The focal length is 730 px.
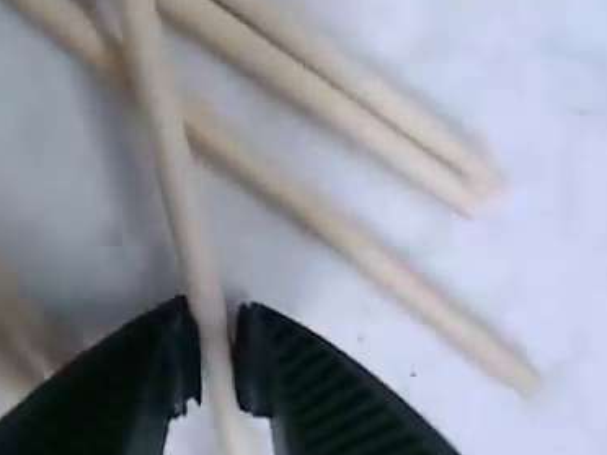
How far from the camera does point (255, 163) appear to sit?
12.9 centimetres

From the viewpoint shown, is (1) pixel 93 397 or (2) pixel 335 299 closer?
(1) pixel 93 397

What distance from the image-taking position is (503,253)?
14.5 cm

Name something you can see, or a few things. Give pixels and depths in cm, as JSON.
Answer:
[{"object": "single chopstick", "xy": [147, 80], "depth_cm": 12.1}]

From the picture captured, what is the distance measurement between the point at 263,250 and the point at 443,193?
3.5 centimetres

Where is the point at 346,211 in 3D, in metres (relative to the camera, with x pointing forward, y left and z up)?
(0.137, -0.008, 0.003)

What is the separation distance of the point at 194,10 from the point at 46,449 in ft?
0.232

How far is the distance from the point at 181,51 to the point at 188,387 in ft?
0.185

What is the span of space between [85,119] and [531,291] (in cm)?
9.1

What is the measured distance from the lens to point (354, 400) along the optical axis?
105 mm

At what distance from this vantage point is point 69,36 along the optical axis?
0.120 meters

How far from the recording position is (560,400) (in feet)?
0.514

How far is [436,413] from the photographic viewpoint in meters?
0.152

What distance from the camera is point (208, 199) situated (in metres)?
0.133

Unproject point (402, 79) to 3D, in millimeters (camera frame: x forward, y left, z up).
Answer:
(132, -18, 27)

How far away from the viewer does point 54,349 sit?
0.444 ft

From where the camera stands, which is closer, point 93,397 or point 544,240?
point 93,397
